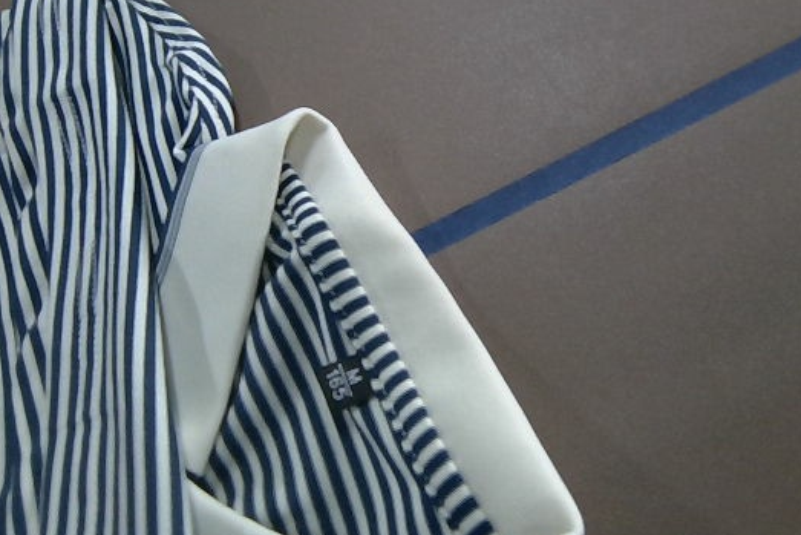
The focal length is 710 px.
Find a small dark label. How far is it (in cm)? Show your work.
Position in the image: (343, 379)
Opposite edges: (338, 361), (352, 405)
Size in the image = √((352 − 338)² + (405 − 361)²) = 46 px
Actual size ≈ 1.3 cm
Depth = focal length × actual size ÷ size in the image = 710 × 1.3 ÷ 46 = 20.1 cm
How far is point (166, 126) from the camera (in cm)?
24.4
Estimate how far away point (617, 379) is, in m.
0.191
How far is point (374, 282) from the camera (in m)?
0.203
